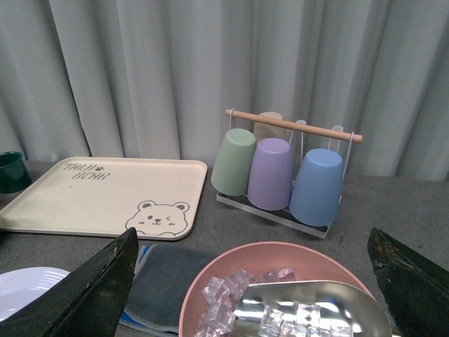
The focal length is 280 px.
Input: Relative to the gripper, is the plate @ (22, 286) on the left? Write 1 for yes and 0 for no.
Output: 1
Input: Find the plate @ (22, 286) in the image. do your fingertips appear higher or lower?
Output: higher
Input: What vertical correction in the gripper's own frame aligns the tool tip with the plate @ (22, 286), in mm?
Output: down 263
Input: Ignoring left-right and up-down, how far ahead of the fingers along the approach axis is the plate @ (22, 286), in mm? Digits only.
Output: 179
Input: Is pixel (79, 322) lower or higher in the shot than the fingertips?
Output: lower
